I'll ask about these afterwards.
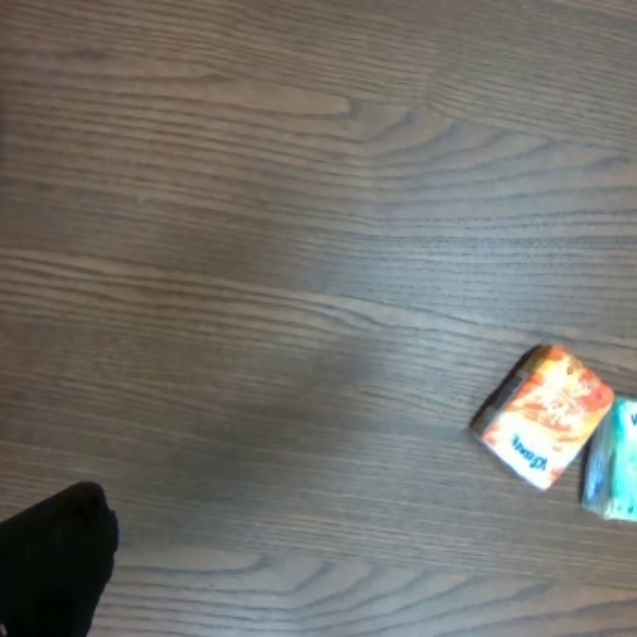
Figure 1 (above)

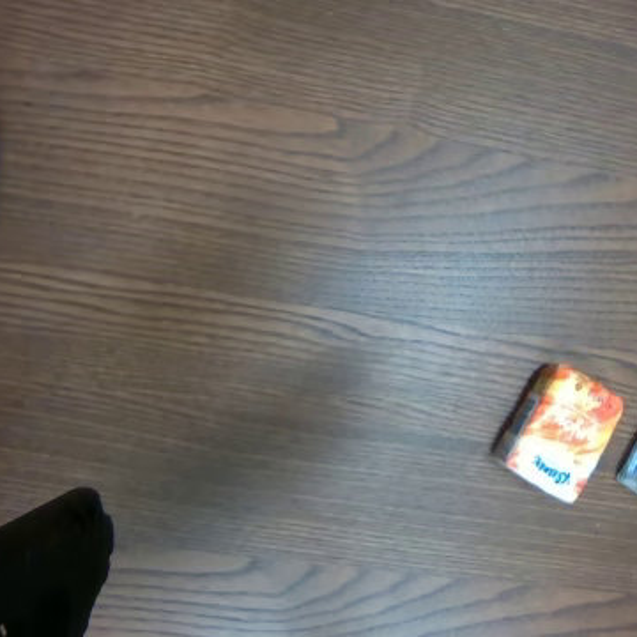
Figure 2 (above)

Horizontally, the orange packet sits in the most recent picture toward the right.
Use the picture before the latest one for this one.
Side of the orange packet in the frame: right.
